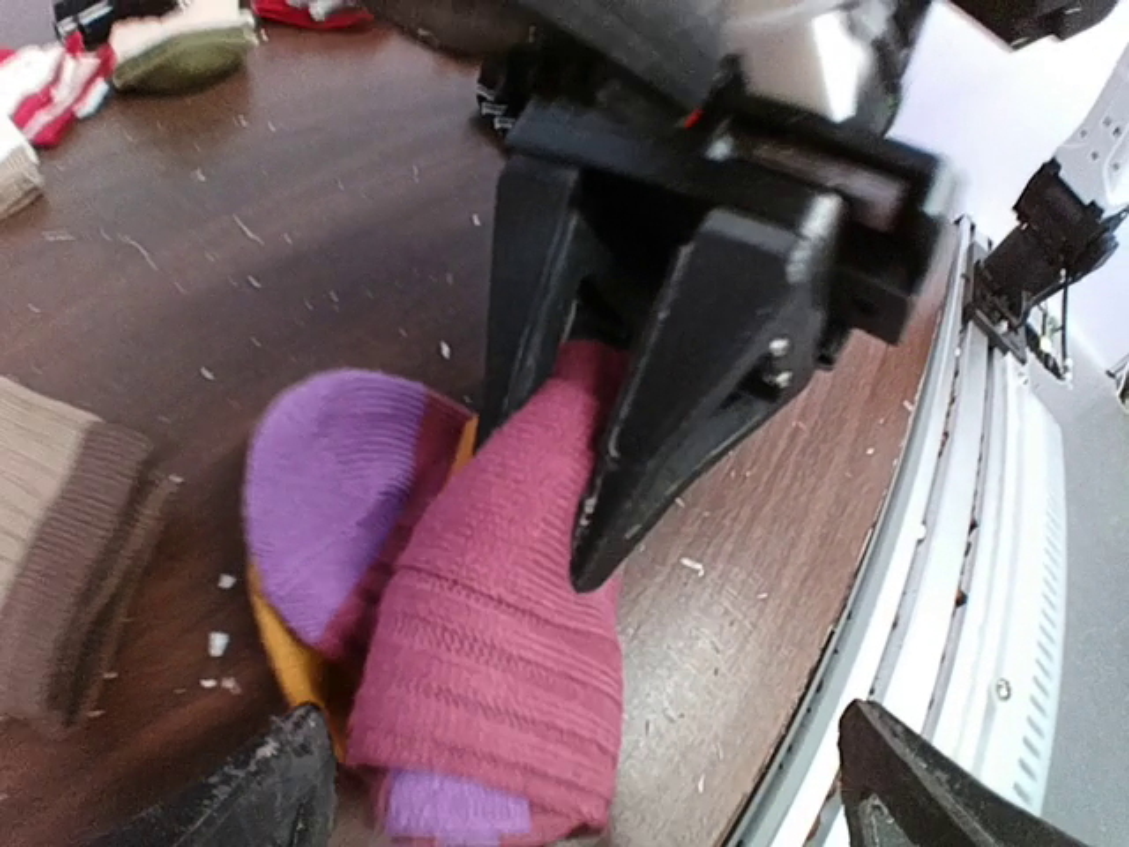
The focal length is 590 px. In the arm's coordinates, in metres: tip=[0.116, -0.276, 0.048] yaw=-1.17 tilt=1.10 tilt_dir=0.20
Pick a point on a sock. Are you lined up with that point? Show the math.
Sock: at (491, 687)
Spot straight below the gripper: (584, 744)
Error right in the picture ≈ -0.018 m
Error up in the picture ≈ 0.008 m
Picture right, in the arm's axes = (cos(yaw), sin(yaw)) = (cos(-1.17), sin(-1.17)) = (0.390, -0.921)
Picture up, in the arm's axes = (-sin(yaw), cos(yaw)) = (0.921, 0.390)
Move = error right × picture right + error up × picture up = -0.018 × (0.390, -0.921) + 0.008 × (0.921, 0.390) = (0.000, 0.020) m
New position = tip + move = (0.116, -0.276) + (0.000, 0.020) = (0.116, -0.256) m
Length of the move = √(0.000² + 0.020²) = 0.02000 m
Lined up (within 0.02 m)? 0.02000 ≥ 0.02, so no
